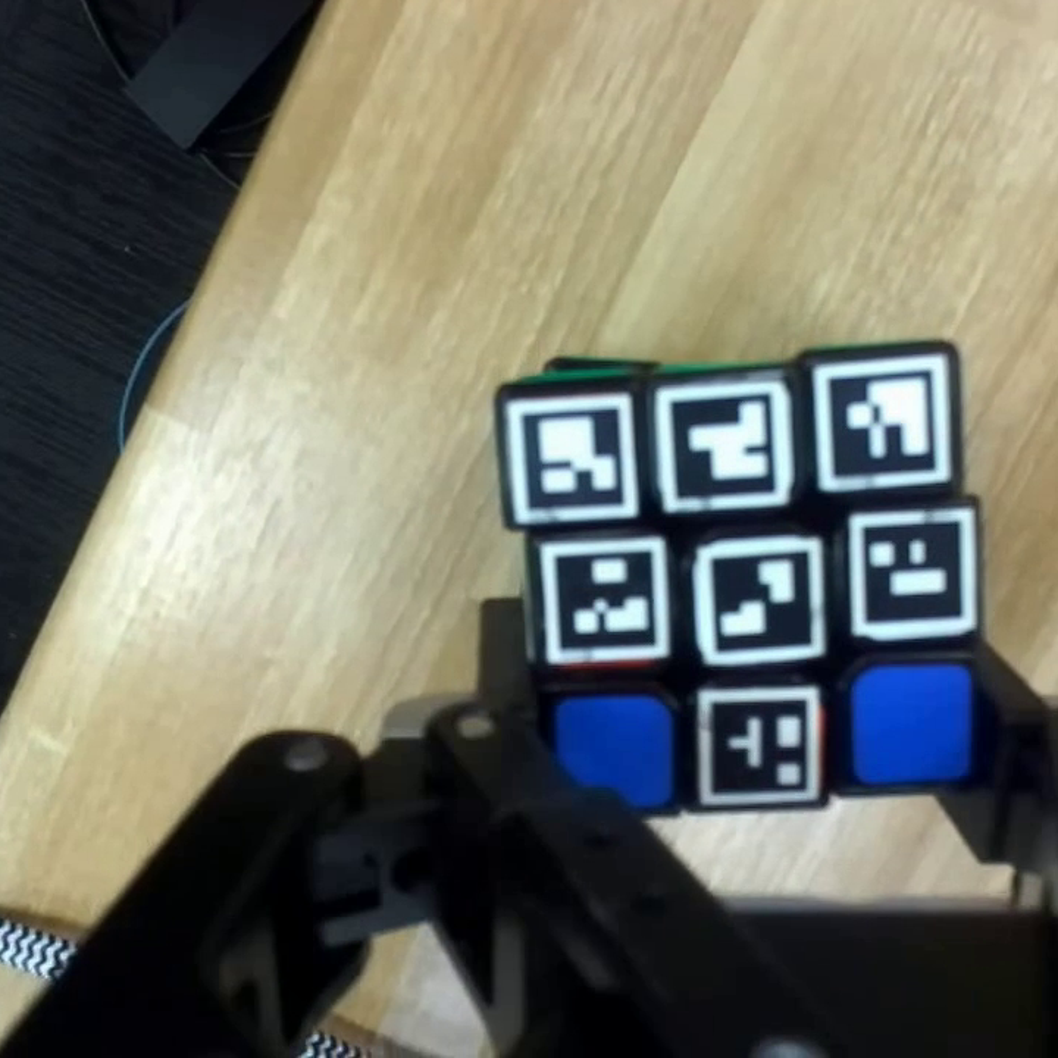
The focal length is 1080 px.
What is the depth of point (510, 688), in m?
0.13
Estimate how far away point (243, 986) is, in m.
0.09
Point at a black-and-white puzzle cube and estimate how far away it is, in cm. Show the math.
Location: (756, 722)
Opposite edges: (696, 747), (822, 745)
Apparent size = √((822 − 696)² + (747 − 745)²) = 126 px
True size ≈ 1.5 cm
Distance from the camera = focal length × true size / apparent size = 1080 × 1.5 / 126 = 12.9 cm
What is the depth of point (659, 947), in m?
0.08
